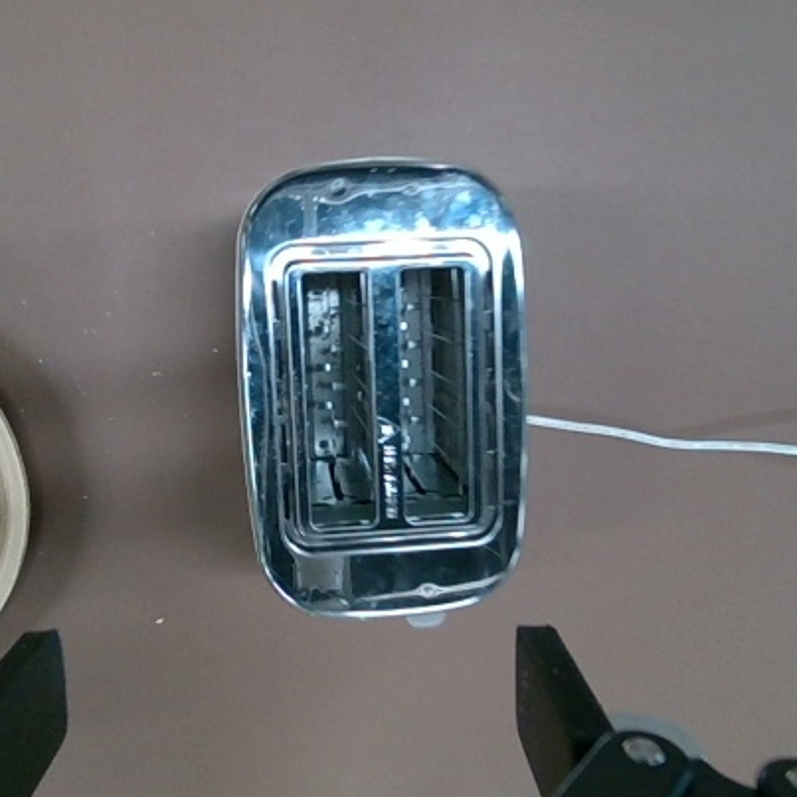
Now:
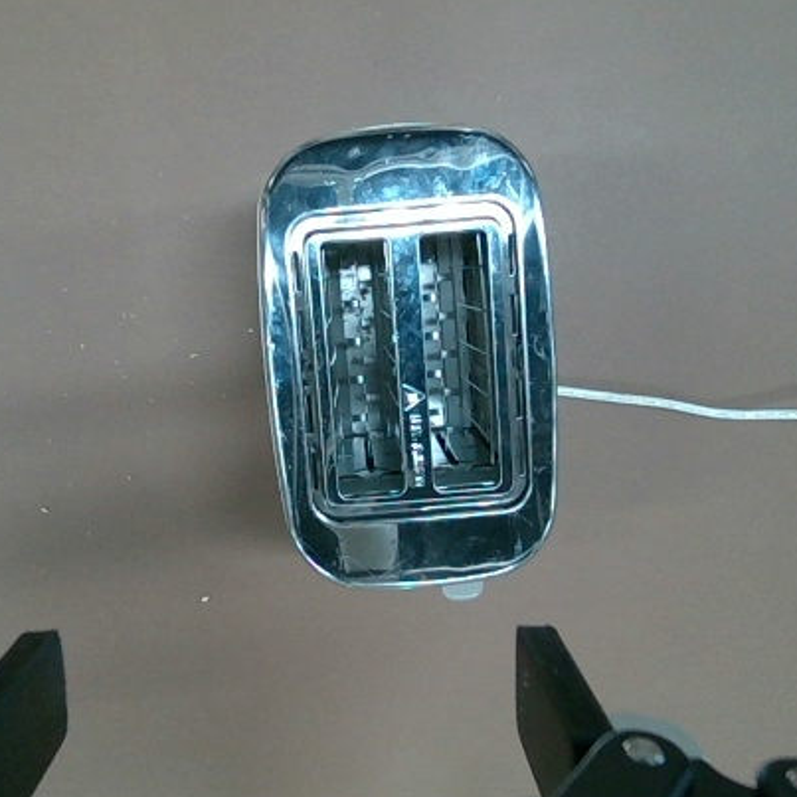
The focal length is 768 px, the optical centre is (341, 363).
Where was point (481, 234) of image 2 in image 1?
[458, 269]
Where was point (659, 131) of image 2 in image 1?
[622, 169]
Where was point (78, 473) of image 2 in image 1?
[31, 491]
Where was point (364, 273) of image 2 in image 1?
[333, 298]
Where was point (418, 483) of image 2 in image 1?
[390, 514]
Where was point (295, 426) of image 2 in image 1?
[269, 455]
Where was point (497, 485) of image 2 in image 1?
[467, 517]
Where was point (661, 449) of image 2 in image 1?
[614, 477]
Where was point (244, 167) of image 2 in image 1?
[214, 185]
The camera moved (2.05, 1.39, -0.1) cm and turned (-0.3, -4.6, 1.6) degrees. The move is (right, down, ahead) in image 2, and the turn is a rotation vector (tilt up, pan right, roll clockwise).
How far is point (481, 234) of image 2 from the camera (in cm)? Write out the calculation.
Same point in image 1: (458, 269)
Lens distortion: small
With the camera's turn undone = (458, 269) rotated by (0.3, 4.6, -1.6) degrees = (519, 259)
Disparity in x = 519 - 481 = 38 px
Pixels from centre = 519 - 341 = 178 px
Depth = (focal length · move right - pixels from centre · move ahead) / disparity = (768 · 2.05 - 178 · (-0.1)) / 38 = (1574.4 - (-17.8)) / 38 = 1592.2 / 38 = 41.9 cm
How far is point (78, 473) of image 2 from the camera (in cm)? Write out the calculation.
Same point in image 1: (31, 491)
Lens distortion: small
With the camera's turn undone = (31, 491) rotated by (0.3, 4.6, -1.6) degrees = (104, 491)
Disparity in x = 104 - 78 = 26 px
Pixels from centre = 104 - 341 = -237 px
Depth = (focal length · move right - pixels from centre · move ahead) / disparity = (768 · 2.05 - (-237) · (-0.1)) / 26 = (1574.4 - 23.7) / 26 = 1550.7 / 26 = 59.6 cm
